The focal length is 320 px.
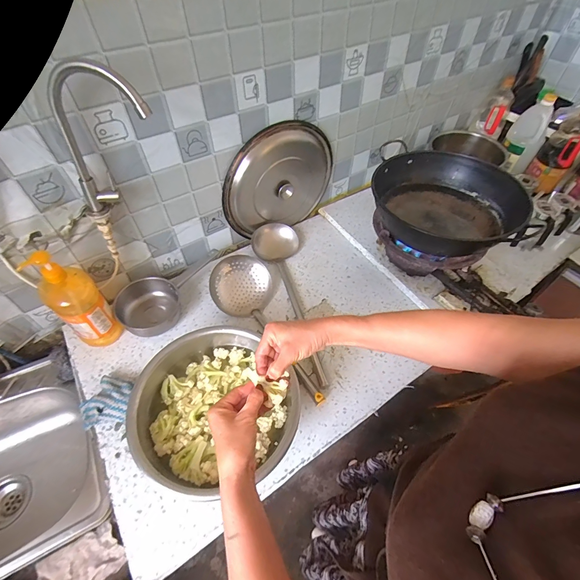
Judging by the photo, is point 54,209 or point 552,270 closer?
point 54,209

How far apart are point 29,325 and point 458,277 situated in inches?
42.73

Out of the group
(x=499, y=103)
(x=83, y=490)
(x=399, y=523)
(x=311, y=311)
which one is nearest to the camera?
(x=399, y=523)

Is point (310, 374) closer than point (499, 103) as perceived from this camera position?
Yes

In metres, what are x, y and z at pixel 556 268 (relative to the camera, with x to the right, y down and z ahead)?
(0.786, -0.063, 0.937)

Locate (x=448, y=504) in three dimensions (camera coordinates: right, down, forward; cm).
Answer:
(12.2, 16.5, 24.5)

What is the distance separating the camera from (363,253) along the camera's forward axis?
38.45 inches

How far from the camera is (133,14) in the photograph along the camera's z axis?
1.714 feet

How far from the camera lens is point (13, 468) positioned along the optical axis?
0.78 m

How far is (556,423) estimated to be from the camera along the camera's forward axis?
231mm

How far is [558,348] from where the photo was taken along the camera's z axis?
0.32 m

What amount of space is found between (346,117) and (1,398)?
3.641 ft

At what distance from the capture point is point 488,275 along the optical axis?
2.891 feet

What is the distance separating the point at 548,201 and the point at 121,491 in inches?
52.31

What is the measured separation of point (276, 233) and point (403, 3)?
0.63 metres

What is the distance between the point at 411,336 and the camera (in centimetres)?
44.0

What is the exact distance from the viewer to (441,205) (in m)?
0.88

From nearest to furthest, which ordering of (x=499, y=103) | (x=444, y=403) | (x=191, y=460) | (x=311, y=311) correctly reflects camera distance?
(x=191, y=460), (x=311, y=311), (x=499, y=103), (x=444, y=403)

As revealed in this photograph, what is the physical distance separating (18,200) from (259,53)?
1.832ft

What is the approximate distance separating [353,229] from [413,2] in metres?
0.56

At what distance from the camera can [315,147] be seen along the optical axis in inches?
35.01

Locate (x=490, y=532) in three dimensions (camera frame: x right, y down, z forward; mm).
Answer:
(132, 159, 209)

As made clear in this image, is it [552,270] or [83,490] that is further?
[552,270]
